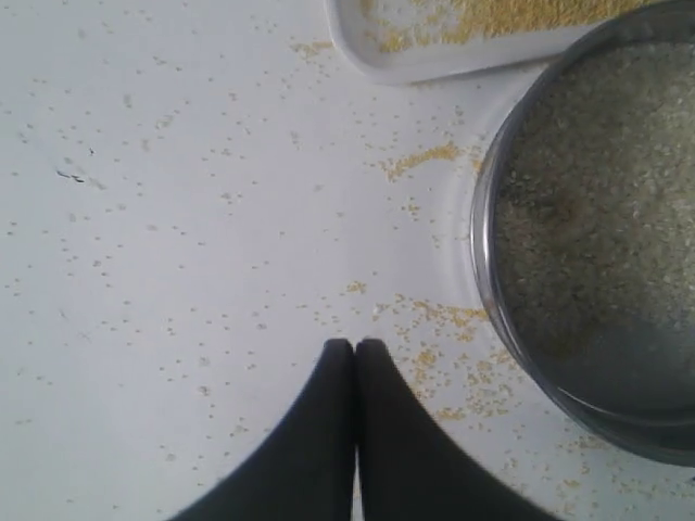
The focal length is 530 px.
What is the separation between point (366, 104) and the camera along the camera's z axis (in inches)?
10.99

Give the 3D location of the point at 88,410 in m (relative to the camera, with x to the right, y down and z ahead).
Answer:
(-0.128, 0.087, 0.268)

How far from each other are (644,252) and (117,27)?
0.291m

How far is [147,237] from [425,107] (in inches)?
6.21

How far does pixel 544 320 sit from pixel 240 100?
0.630 ft

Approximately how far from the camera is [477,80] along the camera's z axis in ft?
0.927

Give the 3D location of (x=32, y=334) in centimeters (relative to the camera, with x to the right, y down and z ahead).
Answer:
(-15.6, 4.9, 26.8)

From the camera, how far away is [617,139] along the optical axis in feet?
0.893

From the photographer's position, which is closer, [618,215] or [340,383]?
[340,383]

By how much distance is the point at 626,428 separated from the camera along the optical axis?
0.261 metres

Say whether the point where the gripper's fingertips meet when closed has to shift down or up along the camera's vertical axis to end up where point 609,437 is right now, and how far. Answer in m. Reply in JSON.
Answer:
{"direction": "down", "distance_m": 0.055}

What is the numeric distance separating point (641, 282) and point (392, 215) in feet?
0.431

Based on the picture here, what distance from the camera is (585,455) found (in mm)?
283

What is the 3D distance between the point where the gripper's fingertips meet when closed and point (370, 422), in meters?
0.037

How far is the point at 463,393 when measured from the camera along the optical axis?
28.0 cm

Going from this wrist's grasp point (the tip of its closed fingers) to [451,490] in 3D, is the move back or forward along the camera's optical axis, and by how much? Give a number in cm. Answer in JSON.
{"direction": "back", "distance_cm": 5.5}

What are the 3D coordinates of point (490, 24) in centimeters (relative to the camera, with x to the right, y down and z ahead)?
(7.4, -11.0, 27.8)

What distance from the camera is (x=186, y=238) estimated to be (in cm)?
27.3

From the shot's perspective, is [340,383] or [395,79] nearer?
[340,383]

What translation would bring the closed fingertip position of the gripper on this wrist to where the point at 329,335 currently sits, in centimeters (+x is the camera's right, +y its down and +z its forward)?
(-1.0, 2.0, 15.7)

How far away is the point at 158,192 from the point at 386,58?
135 mm

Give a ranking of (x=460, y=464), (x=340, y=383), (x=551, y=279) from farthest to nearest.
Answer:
(x=551, y=279), (x=340, y=383), (x=460, y=464)

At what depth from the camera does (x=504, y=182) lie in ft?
0.892

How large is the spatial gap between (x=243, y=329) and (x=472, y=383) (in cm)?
12.2

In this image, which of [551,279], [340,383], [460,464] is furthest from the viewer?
[551,279]

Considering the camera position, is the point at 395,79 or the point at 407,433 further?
the point at 395,79

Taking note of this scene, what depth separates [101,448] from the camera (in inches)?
10.57
